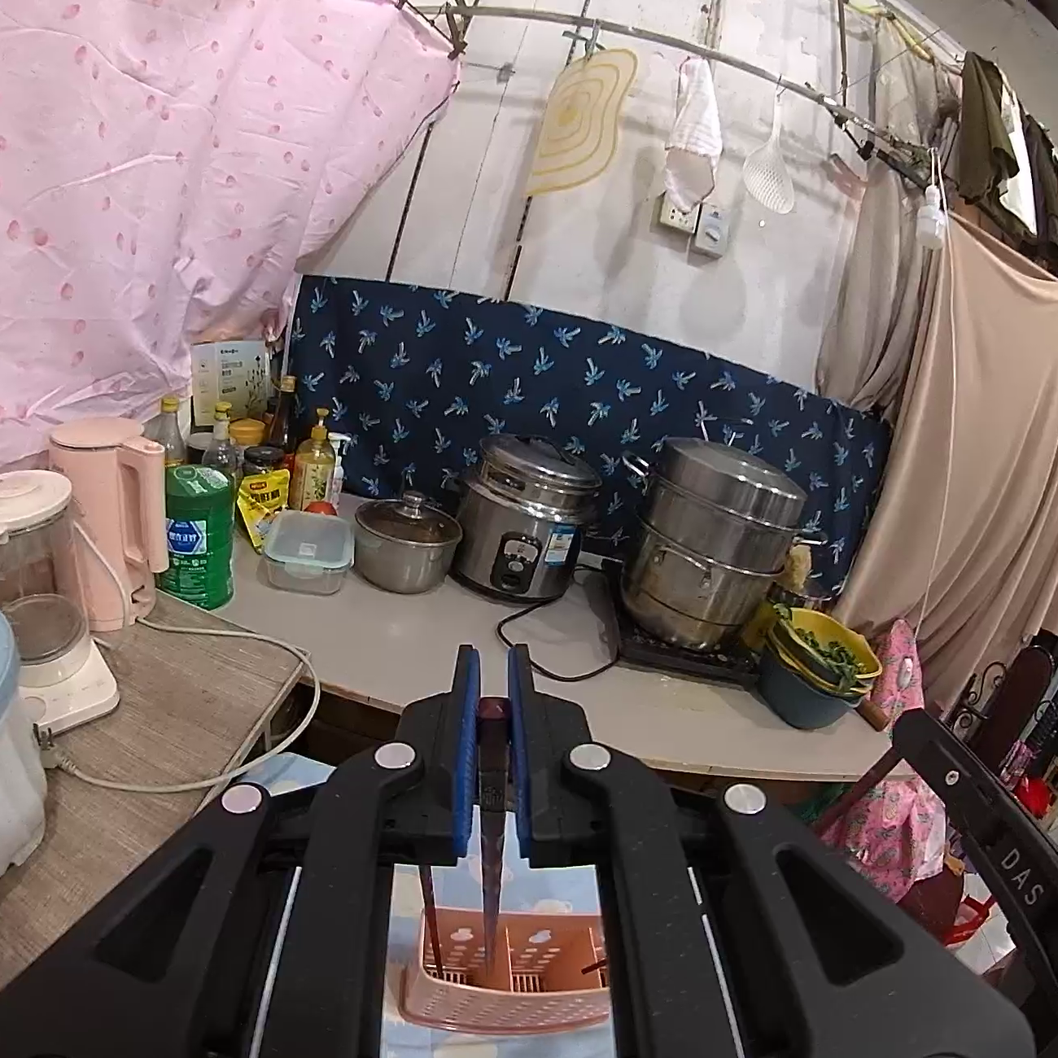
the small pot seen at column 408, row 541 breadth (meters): 0.175
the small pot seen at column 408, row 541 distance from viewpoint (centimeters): 79.6
